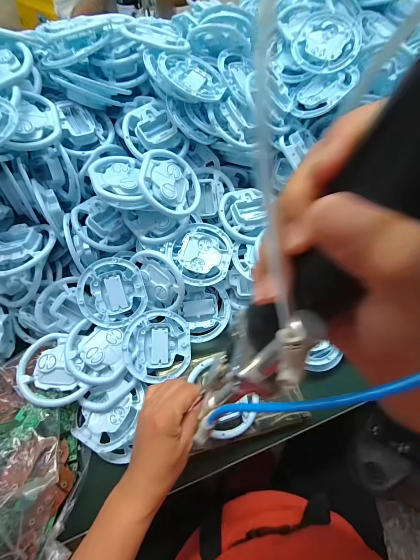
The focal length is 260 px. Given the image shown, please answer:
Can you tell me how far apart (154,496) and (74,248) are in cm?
32.2

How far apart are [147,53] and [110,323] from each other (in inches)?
15.74

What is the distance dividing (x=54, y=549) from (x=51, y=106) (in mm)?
550

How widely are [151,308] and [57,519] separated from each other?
0.905 ft

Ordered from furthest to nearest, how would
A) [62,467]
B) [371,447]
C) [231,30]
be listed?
1. [231,30]
2. [62,467]
3. [371,447]

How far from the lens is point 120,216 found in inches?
17.00

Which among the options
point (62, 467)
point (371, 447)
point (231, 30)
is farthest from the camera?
point (231, 30)

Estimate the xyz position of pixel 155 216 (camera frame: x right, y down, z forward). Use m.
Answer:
(-0.087, -0.101, 0.412)

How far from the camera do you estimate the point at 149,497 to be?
0.249m

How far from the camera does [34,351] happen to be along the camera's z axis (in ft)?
1.227

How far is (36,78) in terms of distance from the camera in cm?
39.5

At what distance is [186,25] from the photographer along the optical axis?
466mm

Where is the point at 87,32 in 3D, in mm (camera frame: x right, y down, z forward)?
(-178, -358, 375)

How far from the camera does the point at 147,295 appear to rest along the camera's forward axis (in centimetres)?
40.5

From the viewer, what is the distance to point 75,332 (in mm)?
388

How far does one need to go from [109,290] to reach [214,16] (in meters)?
0.467

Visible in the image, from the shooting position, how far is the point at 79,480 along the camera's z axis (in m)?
0.336

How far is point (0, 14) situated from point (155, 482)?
221.4 cm

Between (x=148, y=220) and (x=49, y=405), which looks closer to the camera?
(x=49, y=405)

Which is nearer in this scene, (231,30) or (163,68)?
(163,68)

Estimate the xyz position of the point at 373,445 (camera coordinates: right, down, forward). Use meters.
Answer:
(0.110, 0.111, 0.175)

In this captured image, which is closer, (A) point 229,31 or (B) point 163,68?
(B) point 163,68

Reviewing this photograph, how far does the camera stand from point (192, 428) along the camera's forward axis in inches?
11.05
